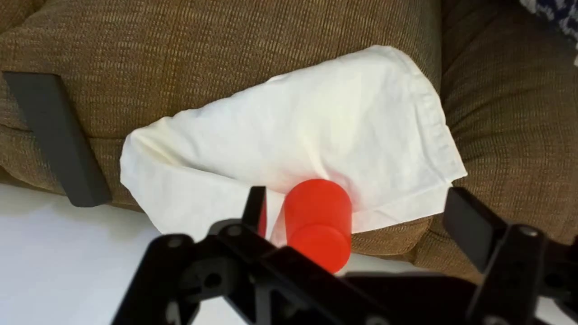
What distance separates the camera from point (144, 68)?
1.119 feet

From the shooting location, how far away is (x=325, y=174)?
0.359 meters

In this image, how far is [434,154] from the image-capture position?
1.080 ft

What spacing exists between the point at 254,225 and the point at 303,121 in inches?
8.76

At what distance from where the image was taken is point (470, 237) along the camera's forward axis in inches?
5.40

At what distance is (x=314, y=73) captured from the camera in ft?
1.094

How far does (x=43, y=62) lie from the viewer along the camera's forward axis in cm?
33.8

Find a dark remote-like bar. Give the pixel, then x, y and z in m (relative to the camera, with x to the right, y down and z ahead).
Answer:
(58, 135), at (-0.241, -0.030, 0.344)

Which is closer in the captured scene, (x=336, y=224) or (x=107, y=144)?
(x=336, y=224)

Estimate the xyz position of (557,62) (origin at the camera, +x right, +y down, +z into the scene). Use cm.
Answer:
(35.2, -13.4, 43.8)

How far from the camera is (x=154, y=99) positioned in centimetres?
34.7

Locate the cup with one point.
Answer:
(318, 207)

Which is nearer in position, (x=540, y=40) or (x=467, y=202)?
(x=467, y=202)

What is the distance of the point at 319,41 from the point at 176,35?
151mm

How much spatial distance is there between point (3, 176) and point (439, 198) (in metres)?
0.604

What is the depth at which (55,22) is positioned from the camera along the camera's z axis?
0.342 meters

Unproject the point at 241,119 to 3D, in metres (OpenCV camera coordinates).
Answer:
(-0.049, -0.045, 0.334)

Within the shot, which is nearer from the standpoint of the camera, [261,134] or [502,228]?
[502,228]

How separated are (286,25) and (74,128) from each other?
24.7 centimetres
